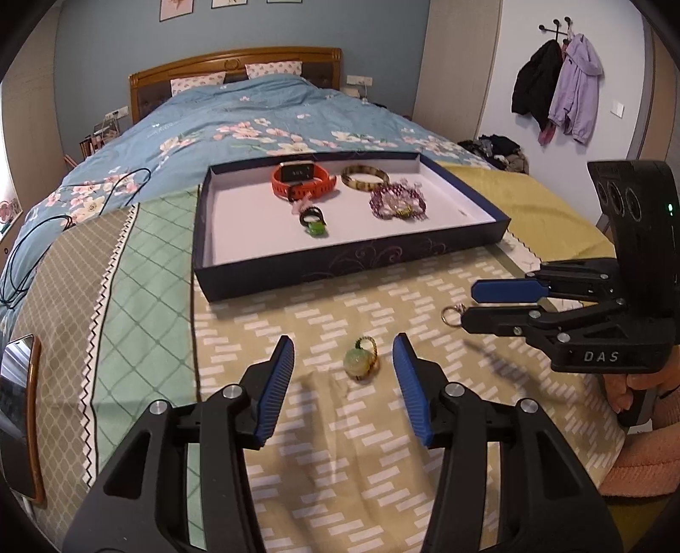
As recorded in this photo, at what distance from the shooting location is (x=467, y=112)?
5.574 ft

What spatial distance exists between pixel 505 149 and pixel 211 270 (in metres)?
1.883

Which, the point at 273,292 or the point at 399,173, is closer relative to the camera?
the point at 273,292

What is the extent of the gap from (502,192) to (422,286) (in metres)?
0.313

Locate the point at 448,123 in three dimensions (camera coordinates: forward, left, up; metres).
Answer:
(1.949, -0.949, 1.355)

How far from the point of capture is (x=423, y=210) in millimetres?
272

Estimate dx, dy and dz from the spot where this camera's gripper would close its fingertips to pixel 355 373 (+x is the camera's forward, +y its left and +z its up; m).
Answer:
(0.006, -0.007, -0.020)

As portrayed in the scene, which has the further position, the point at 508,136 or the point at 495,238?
the point at 508,136

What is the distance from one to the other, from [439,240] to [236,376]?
185 mm

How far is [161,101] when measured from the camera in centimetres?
133.4

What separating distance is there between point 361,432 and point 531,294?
144 mm

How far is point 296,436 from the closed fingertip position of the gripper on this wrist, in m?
0.055

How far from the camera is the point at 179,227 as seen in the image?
0.742 feet

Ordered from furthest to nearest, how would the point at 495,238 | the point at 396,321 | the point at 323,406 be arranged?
the point at 495,238
the point at 396,321
the point at 323,406

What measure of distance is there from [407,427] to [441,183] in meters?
0.312

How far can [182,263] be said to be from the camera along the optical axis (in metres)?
0.191

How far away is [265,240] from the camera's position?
22.0 cm

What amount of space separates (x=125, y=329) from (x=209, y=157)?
459 mm

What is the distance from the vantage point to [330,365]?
0.477 ft

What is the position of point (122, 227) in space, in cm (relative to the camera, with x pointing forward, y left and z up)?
(21.8, 25.4, 5.4)

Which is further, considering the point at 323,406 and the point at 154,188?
the point at 154,188

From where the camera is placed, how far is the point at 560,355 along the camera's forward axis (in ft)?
0.289

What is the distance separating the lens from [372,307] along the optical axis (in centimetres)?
18.0

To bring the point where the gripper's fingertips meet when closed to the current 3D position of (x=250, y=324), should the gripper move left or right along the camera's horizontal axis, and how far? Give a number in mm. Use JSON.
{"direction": "left", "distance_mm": 60}

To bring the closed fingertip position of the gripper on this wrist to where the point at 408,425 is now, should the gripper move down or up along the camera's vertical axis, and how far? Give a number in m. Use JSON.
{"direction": "down", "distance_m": 0.047}

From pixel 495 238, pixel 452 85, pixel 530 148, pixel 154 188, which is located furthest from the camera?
pixel 452 85

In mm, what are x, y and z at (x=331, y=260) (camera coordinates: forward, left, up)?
(182, 8, 10)
